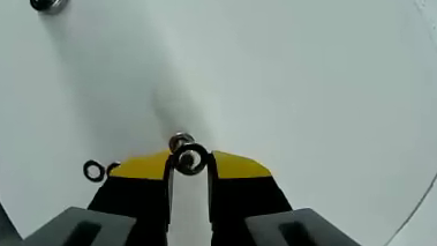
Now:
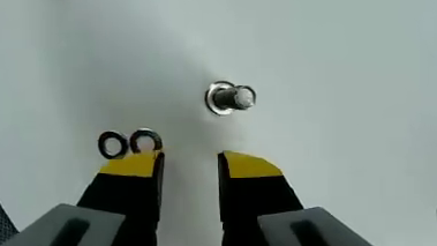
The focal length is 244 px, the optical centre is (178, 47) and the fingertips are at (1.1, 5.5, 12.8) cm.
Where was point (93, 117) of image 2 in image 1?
[88, 145]
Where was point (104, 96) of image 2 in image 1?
[101, 129]
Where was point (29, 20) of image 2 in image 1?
[35, 62]
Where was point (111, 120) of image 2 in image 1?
[99, 149]
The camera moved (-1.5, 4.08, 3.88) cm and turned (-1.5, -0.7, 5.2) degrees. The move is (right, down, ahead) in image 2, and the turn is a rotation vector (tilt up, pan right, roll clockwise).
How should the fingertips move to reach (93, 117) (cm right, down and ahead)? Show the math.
Match in image 1: (88, 145)
Lens distortion: too large to triangulate
Depth by eye: about 14.2 cm
Right of the camera: about -5.3 cm
Down from the camera: about 4.4 cm
Offset = (right, down, depth) - fingertips = (-5.3, 4.4, 14.2) - (1.1, 5.5, 12.8) = (-6.4, -1.1, 1.4) cm
Would the fingertips close on that exact spot? no
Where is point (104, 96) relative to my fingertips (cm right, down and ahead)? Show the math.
Match in image 1: (101, 129)
Lens distortion: too large to triangulate
Depth by eye: about 14.5 cm
Right of the camera: about -4.6 cm
Down from the camera: about 3.0 cm
Offset = (right, down, depth) - fingertips = (-4.6, 3.0, 14.5) - (1.1, 5.5, 12.8) = (-5.7, -2.5, 1.7) cm
Would the fingertips close on that exact spot? no
